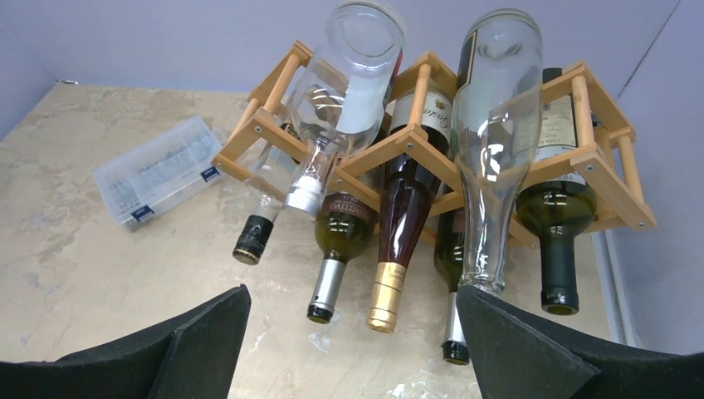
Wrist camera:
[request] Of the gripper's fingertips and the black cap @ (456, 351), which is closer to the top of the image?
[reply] the gripper's fingertips
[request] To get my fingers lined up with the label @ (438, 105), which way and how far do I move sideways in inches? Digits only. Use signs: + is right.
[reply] 3.9
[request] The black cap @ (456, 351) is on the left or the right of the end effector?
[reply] right
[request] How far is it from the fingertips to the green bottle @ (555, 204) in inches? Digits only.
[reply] 11.2
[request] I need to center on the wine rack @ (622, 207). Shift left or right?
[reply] right
